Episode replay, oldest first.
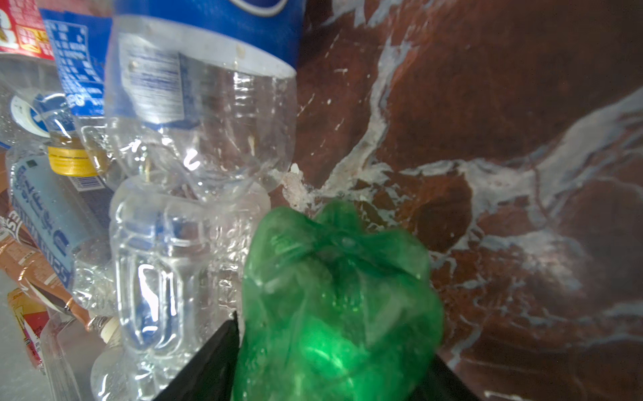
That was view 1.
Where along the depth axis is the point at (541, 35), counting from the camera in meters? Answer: 0.064
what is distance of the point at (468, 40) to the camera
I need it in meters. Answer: 0.072
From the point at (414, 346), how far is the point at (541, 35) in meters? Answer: 0.089
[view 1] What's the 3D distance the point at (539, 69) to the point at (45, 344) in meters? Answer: 0.395
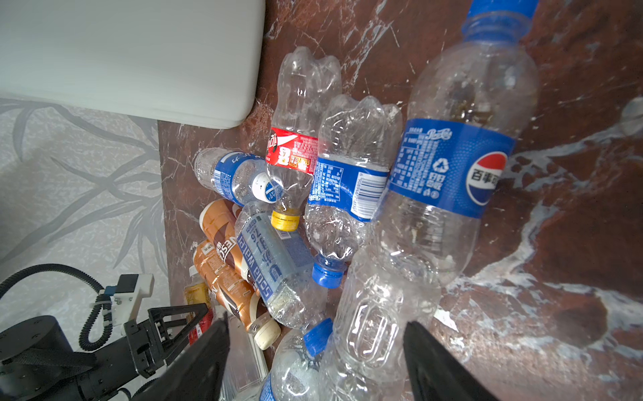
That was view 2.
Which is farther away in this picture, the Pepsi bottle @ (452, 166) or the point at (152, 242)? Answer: point at (152, 242)
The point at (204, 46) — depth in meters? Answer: 0.259
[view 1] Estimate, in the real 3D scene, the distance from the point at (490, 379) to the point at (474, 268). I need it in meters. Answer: 0.043
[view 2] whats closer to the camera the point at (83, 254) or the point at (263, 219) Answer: point at (263, 219)
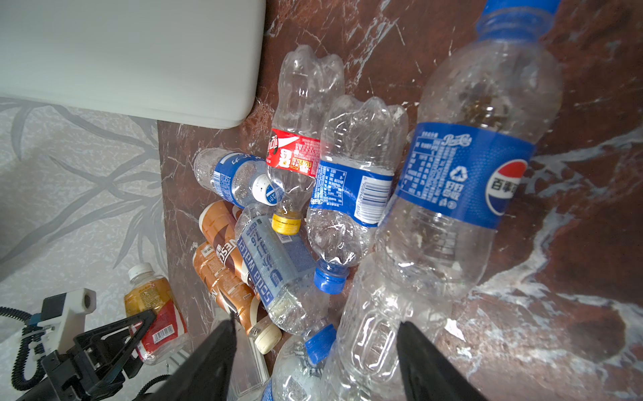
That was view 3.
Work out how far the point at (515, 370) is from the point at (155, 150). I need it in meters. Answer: 0.912
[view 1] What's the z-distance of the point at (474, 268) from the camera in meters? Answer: 0.083
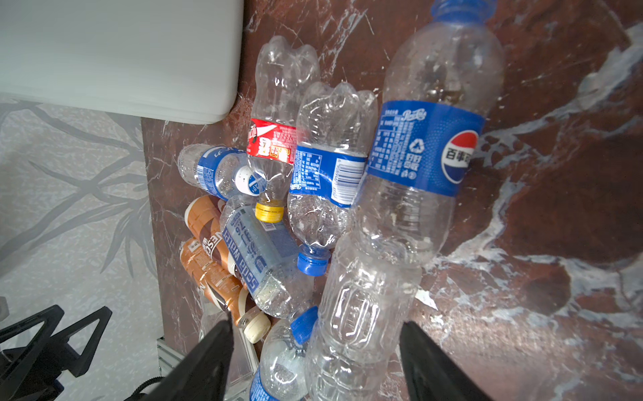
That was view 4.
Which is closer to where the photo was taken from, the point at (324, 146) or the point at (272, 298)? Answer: point at (324, 146)
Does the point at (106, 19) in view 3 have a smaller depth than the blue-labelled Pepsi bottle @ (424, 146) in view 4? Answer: nope
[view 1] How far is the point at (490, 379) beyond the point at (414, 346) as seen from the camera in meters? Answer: 0.027
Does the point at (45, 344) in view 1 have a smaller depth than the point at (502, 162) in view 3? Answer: nope
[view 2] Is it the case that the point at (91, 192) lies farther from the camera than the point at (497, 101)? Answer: yep
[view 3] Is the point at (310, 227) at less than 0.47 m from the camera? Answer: yep
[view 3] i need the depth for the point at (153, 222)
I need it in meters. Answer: 0.702
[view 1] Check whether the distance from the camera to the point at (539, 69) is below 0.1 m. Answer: yep
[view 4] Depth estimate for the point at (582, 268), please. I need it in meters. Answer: 0.122
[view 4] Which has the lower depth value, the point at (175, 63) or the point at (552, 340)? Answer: point at (552, 340)
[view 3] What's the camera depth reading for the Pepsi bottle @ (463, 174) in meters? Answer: 0.110
